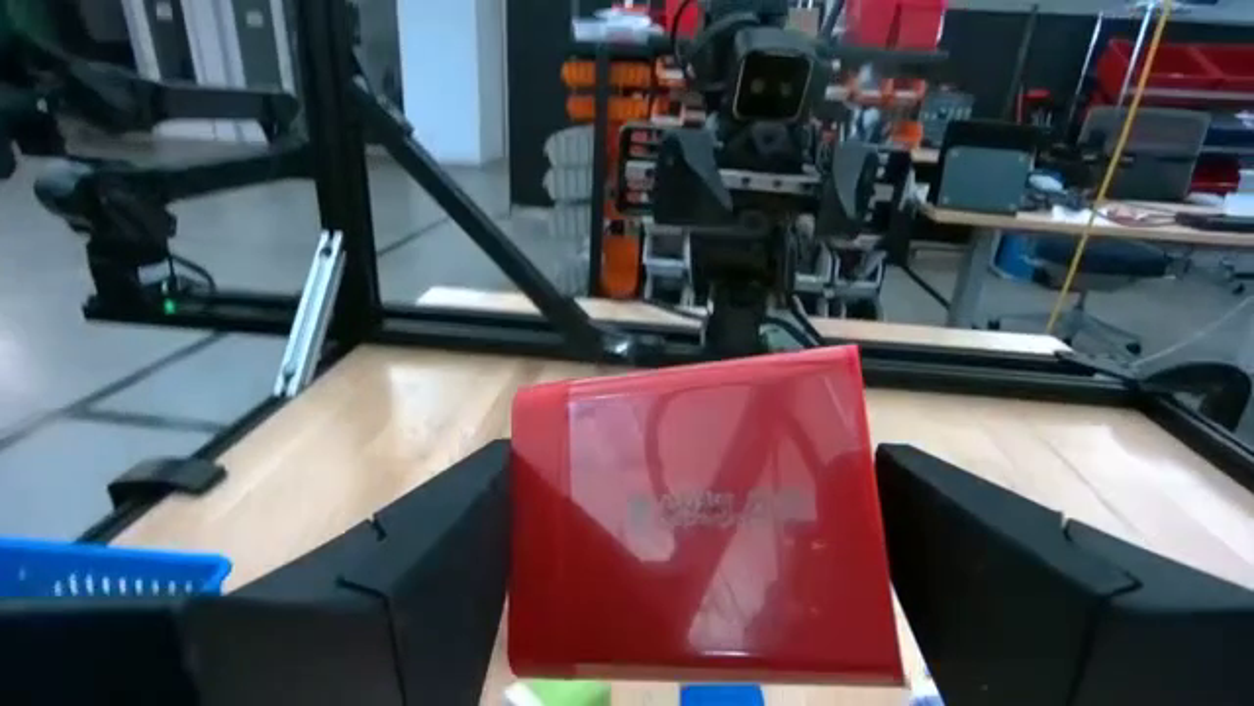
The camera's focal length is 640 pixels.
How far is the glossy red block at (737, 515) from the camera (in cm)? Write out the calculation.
True size: about 5.1 cm
Endpoints: (514, 515), (878, 515)
Apparent size = 878 - 514 = 364 px
Distance = focal length * true size / apparent size = 640 * 5.1 / 364 = 9.0 cm
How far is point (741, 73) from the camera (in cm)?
38.6
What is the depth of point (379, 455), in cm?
43.3
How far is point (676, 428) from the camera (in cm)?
9.1
